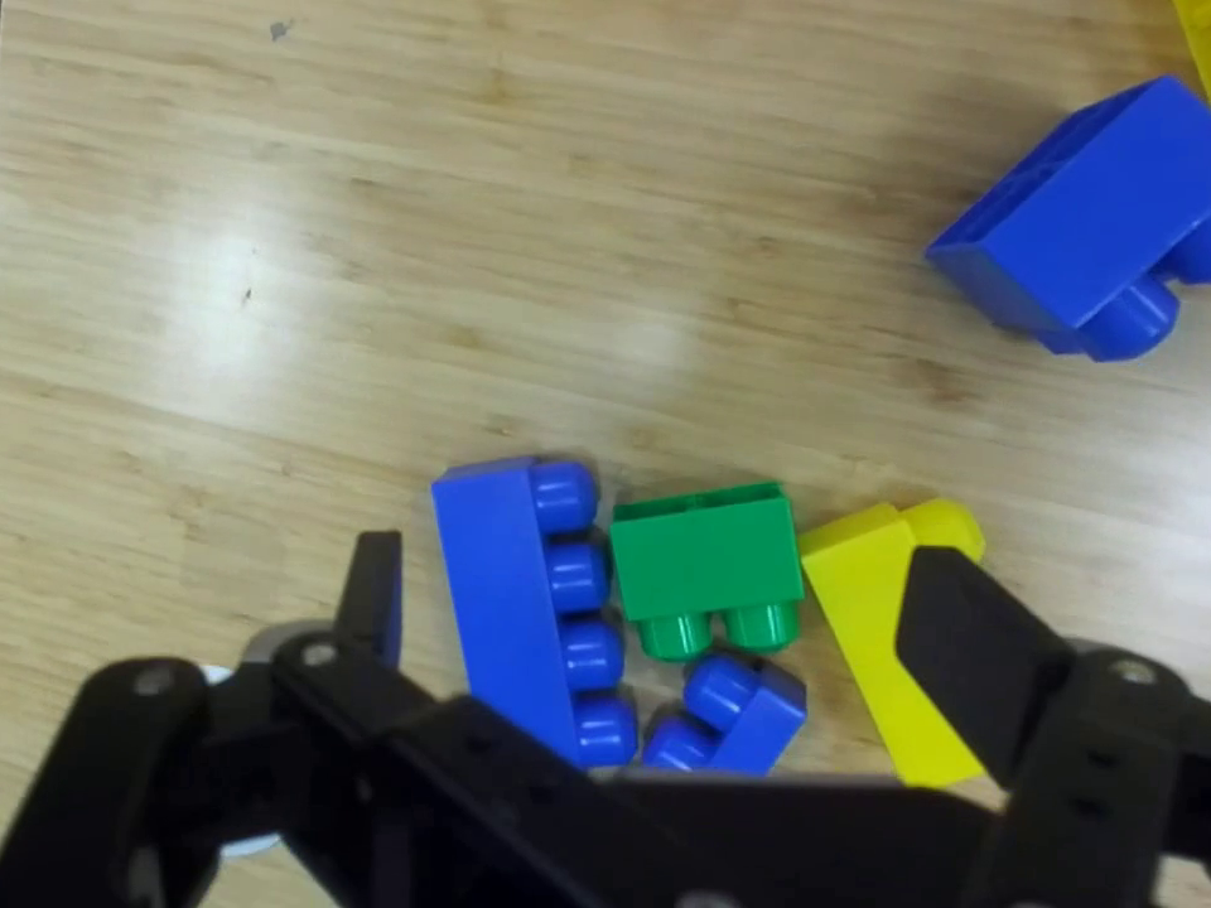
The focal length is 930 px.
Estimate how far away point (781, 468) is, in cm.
35.0
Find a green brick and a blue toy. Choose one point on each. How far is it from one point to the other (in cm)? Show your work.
Green brick: at (708, 556), depth: about 32.4 cm
Blue toy: at (527, 582), depth: about 33.3 cm
Difference across the image: about 6.4 cm
Depth difference = 33.3 - 32.4 = 0.9 cm
Distance = sqrt(difference across the image^2 + depth difference^2) = sqrt(6.4^2 + 0.9^2) = 6.5 cm
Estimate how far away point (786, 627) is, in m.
0.327
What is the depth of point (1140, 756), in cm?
9.2
